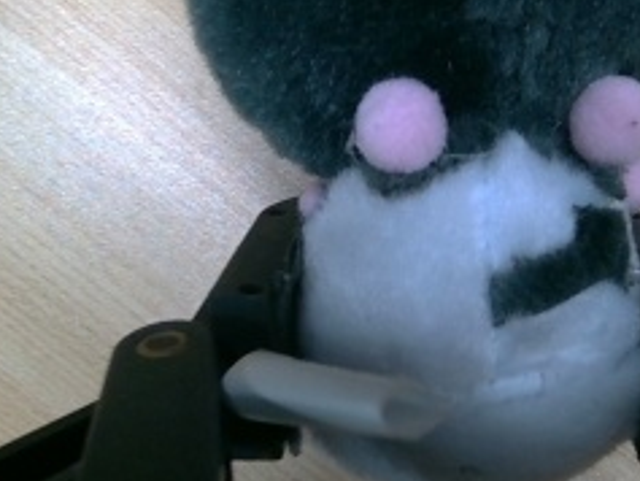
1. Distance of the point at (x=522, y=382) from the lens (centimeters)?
6.4
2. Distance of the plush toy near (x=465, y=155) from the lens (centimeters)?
6.3
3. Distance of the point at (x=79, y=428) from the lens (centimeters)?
7.5
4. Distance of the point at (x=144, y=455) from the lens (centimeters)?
5.7
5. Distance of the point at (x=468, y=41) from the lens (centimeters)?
5.9
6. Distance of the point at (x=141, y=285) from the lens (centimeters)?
12.6
